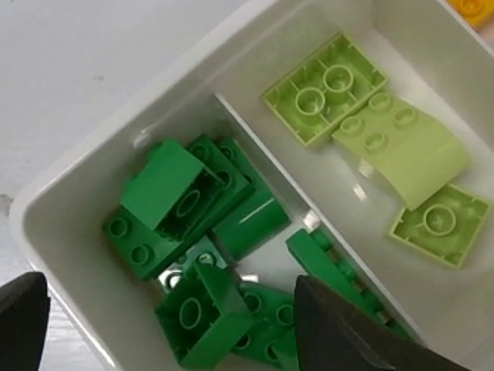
**Along the approach vector, what's the offset from the TCP to the dark green lego @ (204, 318) in centimeters? Number only.**
3.9

**The green-on-lime lego @ (336, 79): nearer than 10 cm to the end effector's fingertips? True or false?**
False.

**Estimate the left/right move needed to align the gripper with the dark green lego @ (204, 318). Give it in centimeters.**
1.1 right

